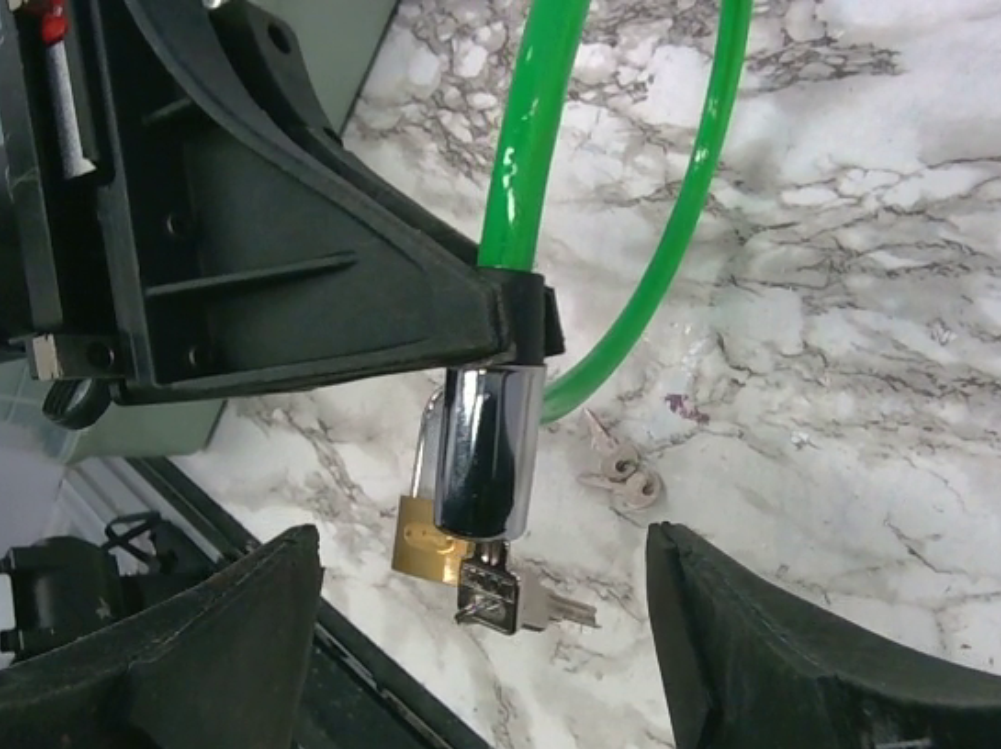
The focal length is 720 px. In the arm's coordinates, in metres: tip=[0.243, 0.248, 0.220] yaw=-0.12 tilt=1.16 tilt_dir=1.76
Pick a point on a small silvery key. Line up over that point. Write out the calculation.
Small silvery key: pixel (491, 592)
Where the gripper would land: (506, 541)
Error right in the image: about -0.010 m
Error up in the image: about -0.011 m
Image right, in the arm's axes = (cos(yaw), sin(yaw)) = (cos(-0.12), sin(-0.12)) = (0.993, -0.120)
Image up, in the arm's axes = (-sin(yaw), cos(yaw)) = (0.120, 0.993)
Move = error right * image right + error up * image up = -0.010 * (0.993, -0.120) + (-0.011) * (0.120, 0.993) = (-0.011, -0.010) m
New position = tip + move = (0.243, 0.248) + (-0.011, -0.010) = (0.232, 0.238) m
Length of the move = sqrt((-0.011)^2 + (-0.010)^2) = 0.015 m
Lined up before moving (within 0.02 m)? 0.015 < 0.02, so yes
